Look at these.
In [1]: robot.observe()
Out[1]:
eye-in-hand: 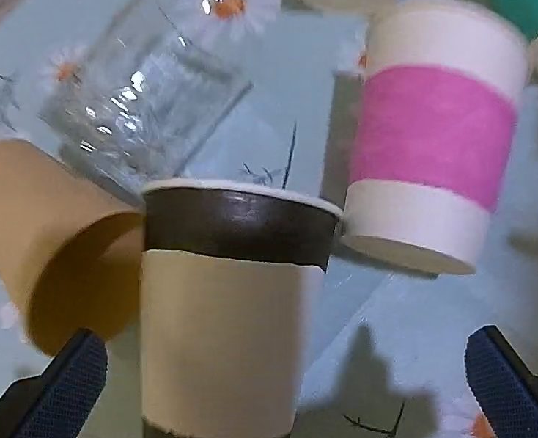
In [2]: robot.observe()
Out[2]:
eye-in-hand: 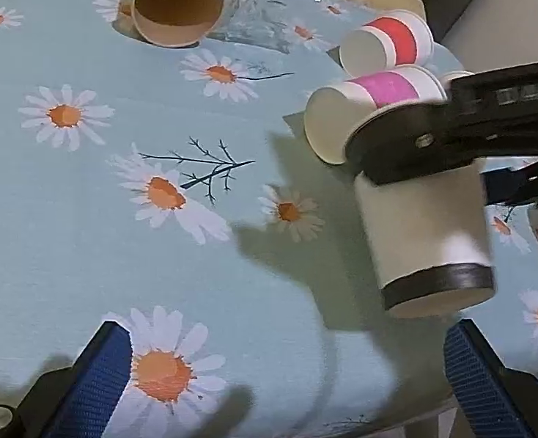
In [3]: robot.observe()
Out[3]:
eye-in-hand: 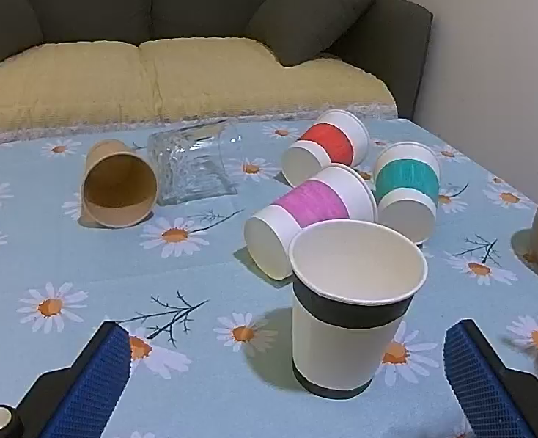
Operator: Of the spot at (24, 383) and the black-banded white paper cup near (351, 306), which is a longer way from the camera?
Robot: the spot at (24, 383)
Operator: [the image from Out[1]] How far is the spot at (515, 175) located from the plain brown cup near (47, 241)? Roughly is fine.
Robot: approximately 20 cm
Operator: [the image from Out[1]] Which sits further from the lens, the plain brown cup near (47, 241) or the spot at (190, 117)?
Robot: the spot at (190, 117)
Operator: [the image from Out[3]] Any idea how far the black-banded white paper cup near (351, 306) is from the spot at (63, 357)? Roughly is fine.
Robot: approximately 19 cm
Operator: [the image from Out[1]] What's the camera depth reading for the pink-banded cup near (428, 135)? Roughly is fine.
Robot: approximately 14 cm
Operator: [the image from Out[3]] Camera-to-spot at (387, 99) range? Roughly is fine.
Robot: approximately 105 cm
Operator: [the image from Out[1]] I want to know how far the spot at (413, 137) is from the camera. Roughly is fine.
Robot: approximately 14 cm
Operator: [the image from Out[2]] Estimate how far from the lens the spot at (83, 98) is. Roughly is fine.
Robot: approximately 25 cm
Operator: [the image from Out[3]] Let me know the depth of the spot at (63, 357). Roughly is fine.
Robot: approximately 26 cm
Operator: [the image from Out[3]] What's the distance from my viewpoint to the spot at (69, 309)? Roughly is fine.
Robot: approximately 30 cm
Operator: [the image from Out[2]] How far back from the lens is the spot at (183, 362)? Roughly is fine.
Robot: approximately 18 cm
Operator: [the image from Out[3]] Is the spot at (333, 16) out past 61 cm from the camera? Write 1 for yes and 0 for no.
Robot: 1
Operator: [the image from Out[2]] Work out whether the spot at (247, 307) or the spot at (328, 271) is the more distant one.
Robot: the spot at (328, 271)
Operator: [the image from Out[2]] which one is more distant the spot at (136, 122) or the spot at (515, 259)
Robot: the spot at (515, 259)
